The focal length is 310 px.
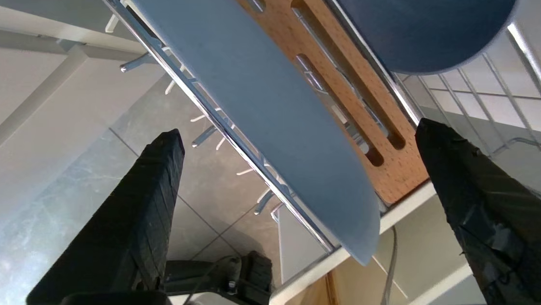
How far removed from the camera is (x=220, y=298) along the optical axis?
616 millimetres

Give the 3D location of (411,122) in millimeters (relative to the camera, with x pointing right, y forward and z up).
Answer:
(75, 164, 16)

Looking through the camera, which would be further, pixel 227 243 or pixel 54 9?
pixel 227 243

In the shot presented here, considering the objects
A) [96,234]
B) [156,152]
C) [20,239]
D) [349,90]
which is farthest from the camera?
[20,239]

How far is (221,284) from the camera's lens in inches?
24.98

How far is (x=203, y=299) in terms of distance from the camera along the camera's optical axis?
0.620m

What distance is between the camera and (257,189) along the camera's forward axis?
82.7 cm

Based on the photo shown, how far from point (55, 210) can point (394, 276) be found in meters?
0.895

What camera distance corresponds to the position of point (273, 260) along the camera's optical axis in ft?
2.915

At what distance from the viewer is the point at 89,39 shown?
364mm

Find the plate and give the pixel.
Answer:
(258, 98)

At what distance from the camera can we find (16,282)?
887 millimetres

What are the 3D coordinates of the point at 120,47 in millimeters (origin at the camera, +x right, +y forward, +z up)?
(-210, 441, 147)

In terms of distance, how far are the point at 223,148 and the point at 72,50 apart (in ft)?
1.592

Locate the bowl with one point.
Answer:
[417,16]

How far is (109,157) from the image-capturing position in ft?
2.629

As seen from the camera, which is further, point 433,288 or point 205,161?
point 205,161

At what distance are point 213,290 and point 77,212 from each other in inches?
19.10
